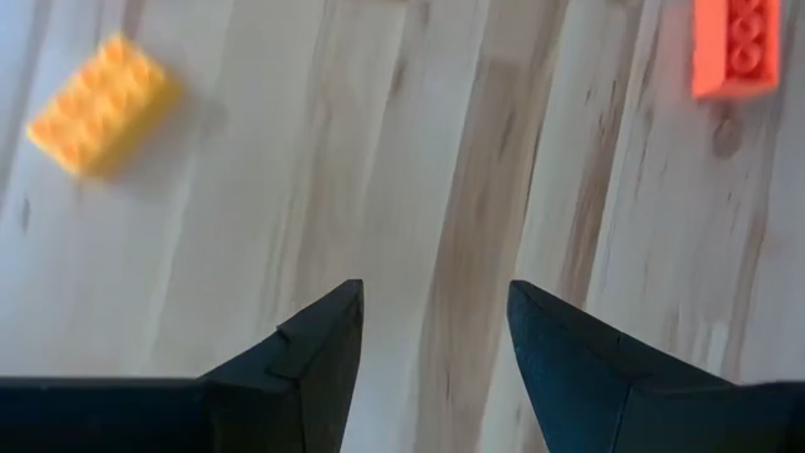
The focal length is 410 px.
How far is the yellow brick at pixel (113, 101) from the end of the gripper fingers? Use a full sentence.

The yellow brick at pixel (113, 101) is located 188 millimeters from the end effector's fingertips.

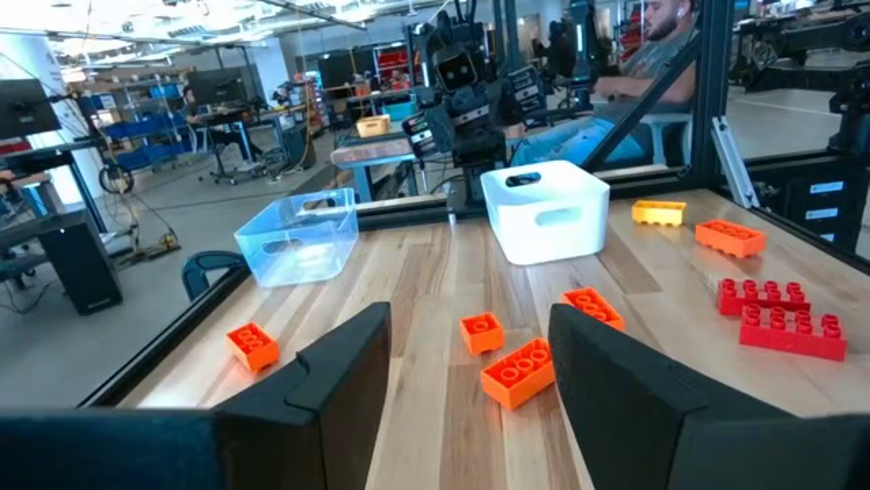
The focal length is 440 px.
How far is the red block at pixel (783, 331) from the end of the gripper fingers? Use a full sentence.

The red block at pixel (783, 331) is located 357 millimeters from the end effector's fingertips.

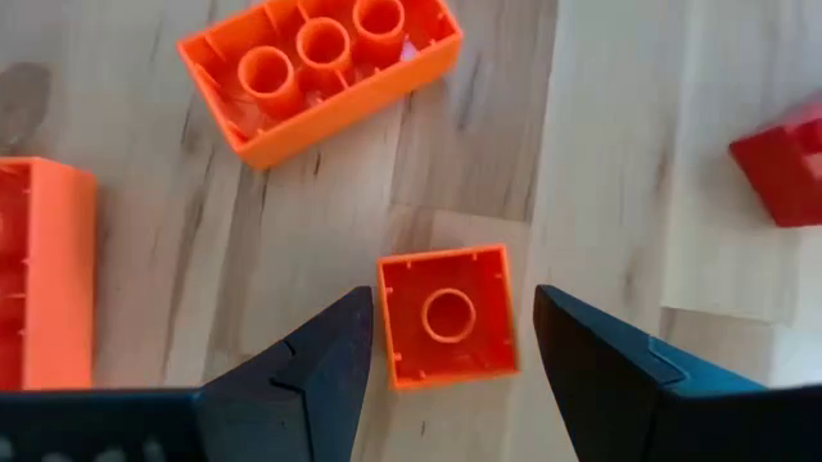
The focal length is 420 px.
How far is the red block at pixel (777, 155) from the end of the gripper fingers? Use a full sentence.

The red block at pixel (777, 155) is located 103 millimeters from the end effector's fingertips.

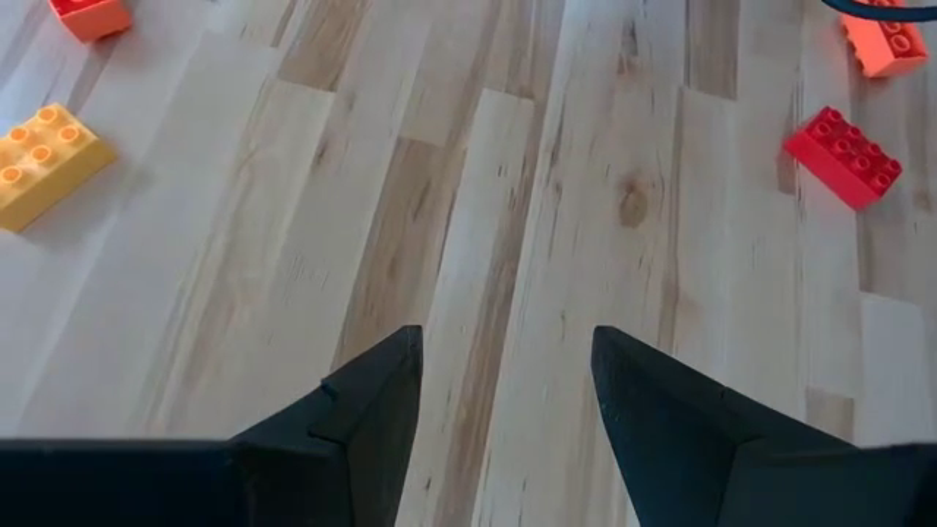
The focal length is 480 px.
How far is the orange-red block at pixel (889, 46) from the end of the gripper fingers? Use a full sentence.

The orange-red block at pixel (889, 46) is located 413 millimeters from the end effector's fingertips.

